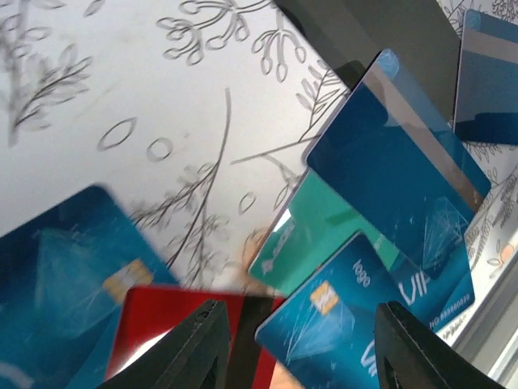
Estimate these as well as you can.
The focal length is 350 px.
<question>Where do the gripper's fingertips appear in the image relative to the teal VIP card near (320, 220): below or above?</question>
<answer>Below.</answer>
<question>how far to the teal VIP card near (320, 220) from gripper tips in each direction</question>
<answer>0.2 in right, 0.4 in up, 1.5 in forward.</answer>
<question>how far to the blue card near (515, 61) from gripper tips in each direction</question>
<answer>3.9 in right, 2.3 in up, 4.0 in forward.</answer>
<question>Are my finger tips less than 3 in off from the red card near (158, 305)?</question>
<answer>Yes.</answer>
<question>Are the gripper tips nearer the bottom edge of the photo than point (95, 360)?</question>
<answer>No.</answer>
